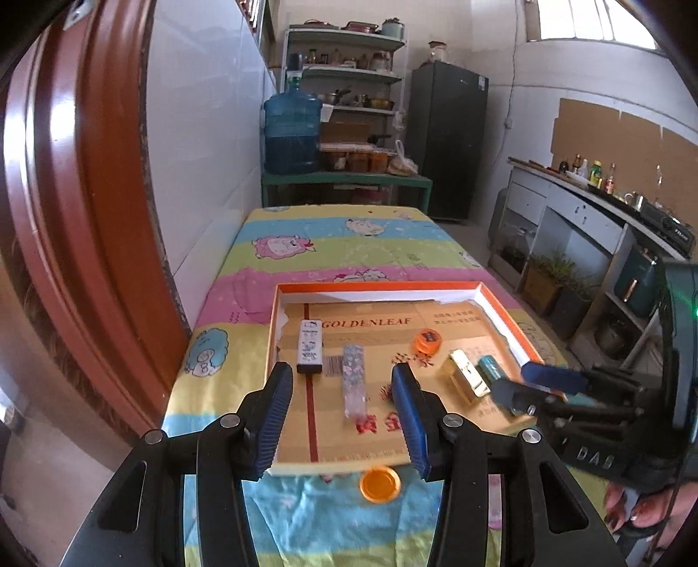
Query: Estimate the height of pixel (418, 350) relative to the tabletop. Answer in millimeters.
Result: 0 mm
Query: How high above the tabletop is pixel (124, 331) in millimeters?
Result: 78 mm
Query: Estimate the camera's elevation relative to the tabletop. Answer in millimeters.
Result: 219 mm
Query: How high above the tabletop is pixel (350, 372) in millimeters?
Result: 22 mm
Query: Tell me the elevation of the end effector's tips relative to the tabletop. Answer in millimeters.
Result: 115 mm
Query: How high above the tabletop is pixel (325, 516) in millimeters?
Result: 0 mm
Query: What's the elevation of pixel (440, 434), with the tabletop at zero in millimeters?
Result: 142 mm
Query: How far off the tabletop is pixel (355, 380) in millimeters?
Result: 21 mm
